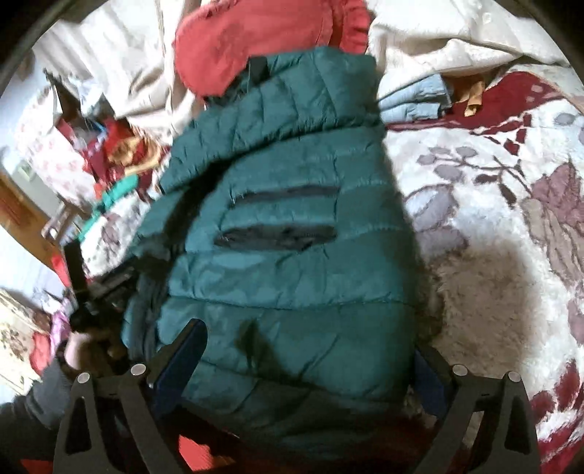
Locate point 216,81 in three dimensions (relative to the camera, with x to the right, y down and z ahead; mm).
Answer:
(-161, -365, 342)

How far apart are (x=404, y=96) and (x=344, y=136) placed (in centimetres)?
14.6

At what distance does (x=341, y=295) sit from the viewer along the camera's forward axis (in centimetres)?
11.5

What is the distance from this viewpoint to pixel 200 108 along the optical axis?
48.4cm

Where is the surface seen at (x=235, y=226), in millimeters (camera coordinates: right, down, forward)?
(-52, -27, 193)

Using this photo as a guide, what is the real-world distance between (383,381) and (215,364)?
0.099 metres

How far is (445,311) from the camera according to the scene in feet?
0.345

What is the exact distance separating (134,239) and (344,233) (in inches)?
15.98

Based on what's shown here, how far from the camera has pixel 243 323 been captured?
0.435ft

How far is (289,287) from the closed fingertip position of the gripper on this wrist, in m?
0.019

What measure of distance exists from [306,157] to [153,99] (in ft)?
2.224

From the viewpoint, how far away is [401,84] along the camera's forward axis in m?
0.226

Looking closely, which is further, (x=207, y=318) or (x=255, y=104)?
(x=255, y=104)

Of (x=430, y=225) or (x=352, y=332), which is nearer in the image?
(x=352, y=332)

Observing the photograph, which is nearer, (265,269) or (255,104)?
(265,269)

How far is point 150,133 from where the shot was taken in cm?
63.9

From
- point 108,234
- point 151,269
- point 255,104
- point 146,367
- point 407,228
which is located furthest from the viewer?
point 108,234

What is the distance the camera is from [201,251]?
196 mm

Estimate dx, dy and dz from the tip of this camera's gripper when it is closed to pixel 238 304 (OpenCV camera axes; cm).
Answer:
(-3.9, -0.4, 1.8)

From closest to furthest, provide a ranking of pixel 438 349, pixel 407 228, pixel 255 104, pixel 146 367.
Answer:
pixel 146 367
pixel 438 349
pixel 407 228
pixel 255 104

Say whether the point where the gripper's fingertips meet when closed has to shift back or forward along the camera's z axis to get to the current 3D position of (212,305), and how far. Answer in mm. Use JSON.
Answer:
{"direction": "forward", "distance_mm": 27}

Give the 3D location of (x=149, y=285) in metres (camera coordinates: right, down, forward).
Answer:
(-0.161, 0.032, 0.212)

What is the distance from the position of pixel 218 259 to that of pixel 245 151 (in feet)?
0.554

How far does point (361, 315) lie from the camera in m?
0.103

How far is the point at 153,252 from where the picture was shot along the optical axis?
24.8cm

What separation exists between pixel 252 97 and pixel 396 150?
9.89 inches

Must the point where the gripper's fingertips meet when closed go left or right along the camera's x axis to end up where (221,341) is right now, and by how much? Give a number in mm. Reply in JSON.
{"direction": "left", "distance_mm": 48}
